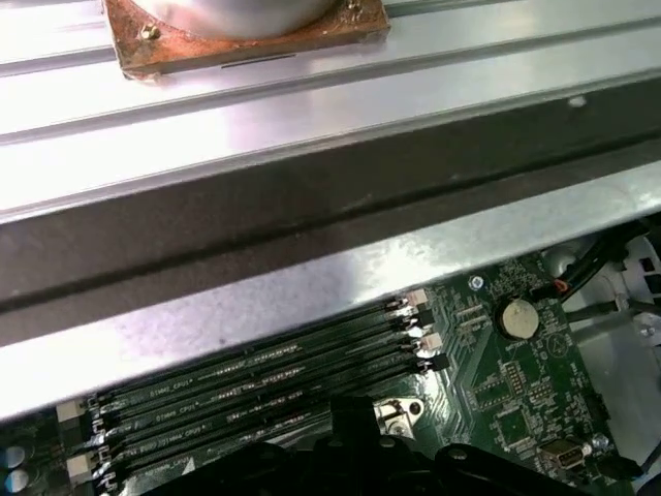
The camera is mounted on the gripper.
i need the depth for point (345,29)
It's about 9.6 in away.
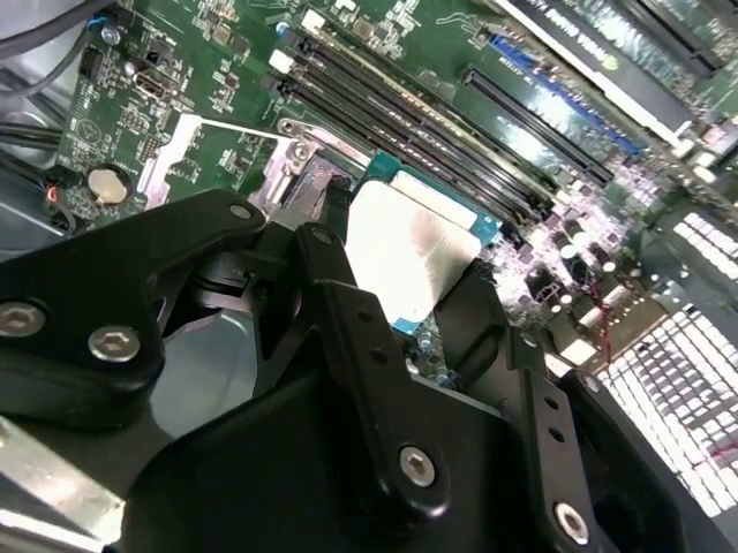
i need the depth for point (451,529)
It's about 2.5 in away.
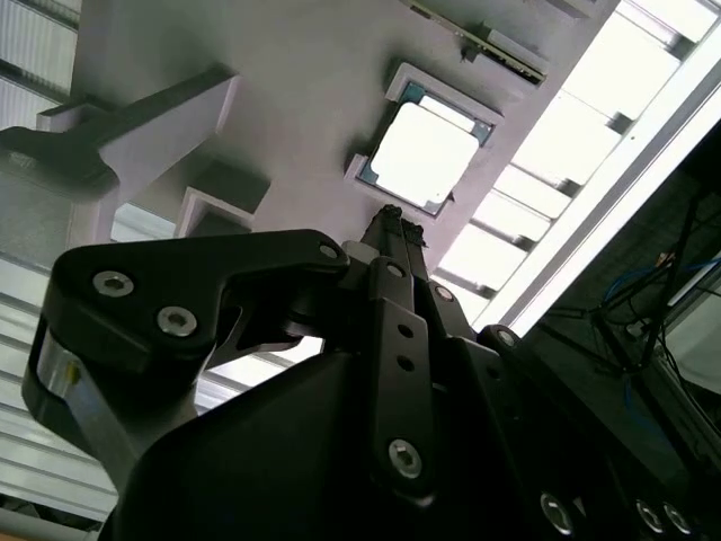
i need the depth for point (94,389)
It's about 2.7 in away.
